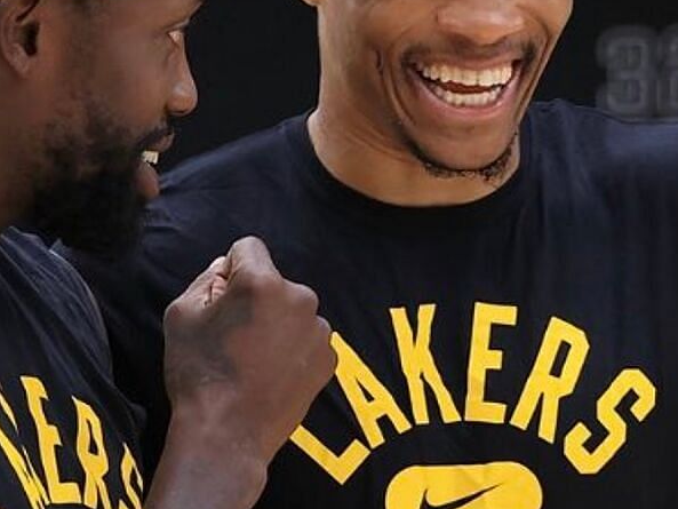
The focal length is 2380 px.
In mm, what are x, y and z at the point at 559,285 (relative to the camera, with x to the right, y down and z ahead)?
(246, 34, 2672)

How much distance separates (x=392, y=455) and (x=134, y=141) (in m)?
0.51

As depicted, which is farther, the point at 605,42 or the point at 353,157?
the point at 605,42

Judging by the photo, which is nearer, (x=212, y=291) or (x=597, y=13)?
(x=212, y=291)

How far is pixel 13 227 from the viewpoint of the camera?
2.40 m

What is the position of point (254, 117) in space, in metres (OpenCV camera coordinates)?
(-0.37, -0.60, 10.35)

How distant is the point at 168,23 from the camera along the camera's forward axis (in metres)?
2.33

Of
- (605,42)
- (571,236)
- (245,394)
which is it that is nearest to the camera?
(245,394)

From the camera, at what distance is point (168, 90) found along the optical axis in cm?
232

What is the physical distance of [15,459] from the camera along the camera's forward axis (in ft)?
7.24

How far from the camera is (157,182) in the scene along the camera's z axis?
246cm

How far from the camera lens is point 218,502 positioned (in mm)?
2183

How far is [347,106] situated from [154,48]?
437 millimetres

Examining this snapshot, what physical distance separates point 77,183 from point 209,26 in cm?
831

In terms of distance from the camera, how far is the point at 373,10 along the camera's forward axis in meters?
2.62

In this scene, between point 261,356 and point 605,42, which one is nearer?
point 261,356

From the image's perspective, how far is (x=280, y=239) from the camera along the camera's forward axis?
2.68 m

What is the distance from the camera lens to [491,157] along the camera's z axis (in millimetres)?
2636

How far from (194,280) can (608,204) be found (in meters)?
0.50

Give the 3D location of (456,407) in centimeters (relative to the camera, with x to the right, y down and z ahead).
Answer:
(13, 17, 262)

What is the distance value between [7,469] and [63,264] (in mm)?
475

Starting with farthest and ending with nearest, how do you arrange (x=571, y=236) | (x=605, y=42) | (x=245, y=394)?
(x=605, y=42) → (x=571, y=236) → (x=245, y=394)

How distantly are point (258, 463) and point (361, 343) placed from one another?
412 millimetres
